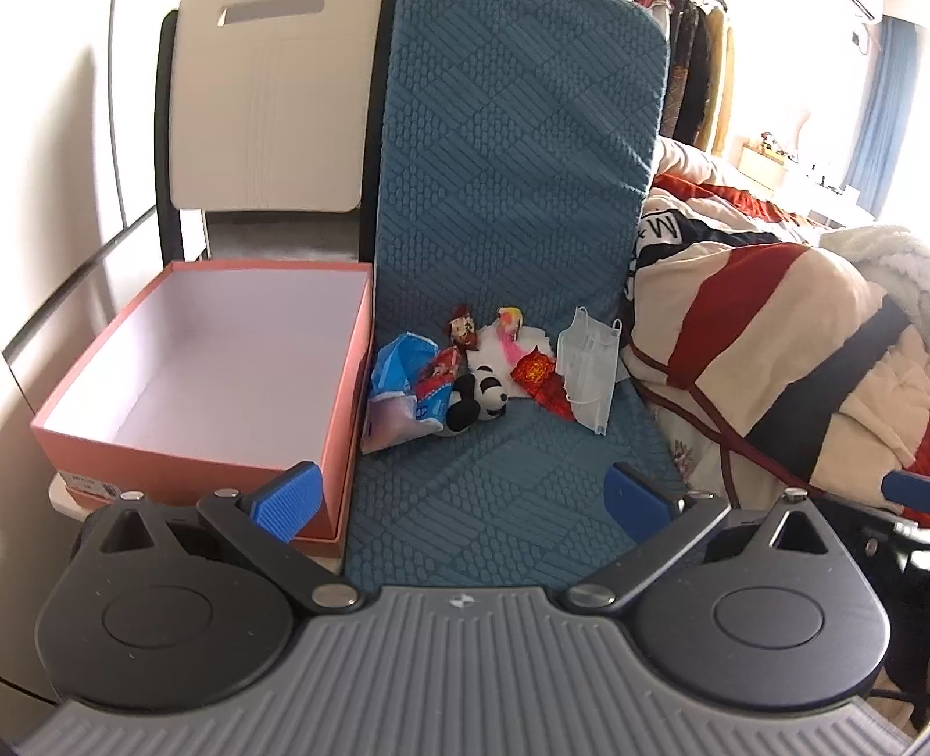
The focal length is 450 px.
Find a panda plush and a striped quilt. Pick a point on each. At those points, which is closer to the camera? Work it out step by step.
Panda plush: pixel (479, 397), depth ~ 49.1 cm
Striped quilt: pixel (760, 337), depth ~ 39.1 cm
Compare the depths: 39.1 < 49.1
Closer to the camera: striped quilt
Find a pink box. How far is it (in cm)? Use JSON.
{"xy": [231, 374], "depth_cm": 51.8}
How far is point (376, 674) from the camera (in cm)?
4.5
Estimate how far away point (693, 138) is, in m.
1.45
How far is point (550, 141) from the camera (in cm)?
48.8
